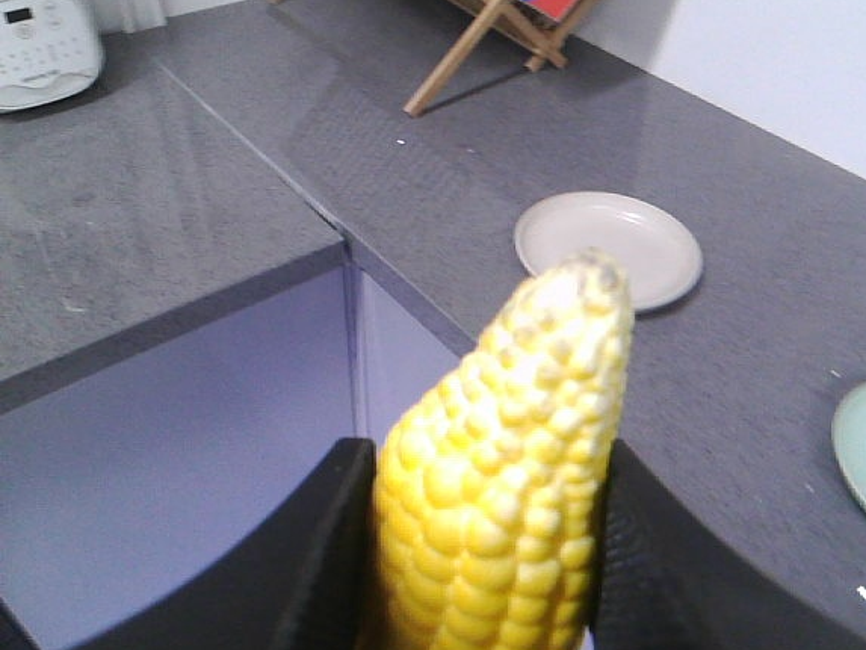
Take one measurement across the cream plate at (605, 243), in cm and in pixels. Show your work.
Physical span ≈ 20.5 cm
Edges: (521, 214), (698, 276)
Apparent span = √((698 - 521)² + (276 - 214)²) = 188 px
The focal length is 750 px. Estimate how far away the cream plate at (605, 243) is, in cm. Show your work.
Depth = focal length × physical span / apparent span = 750 × 20.5 / 188 = 81.8 cm
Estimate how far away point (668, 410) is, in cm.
69.0
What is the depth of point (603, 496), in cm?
10.8
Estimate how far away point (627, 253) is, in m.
0.834
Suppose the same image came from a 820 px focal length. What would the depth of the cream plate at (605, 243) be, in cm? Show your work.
Depth = focal length × physical span / apparent span = 820 × 20.5 / 188 = 89.4 cm
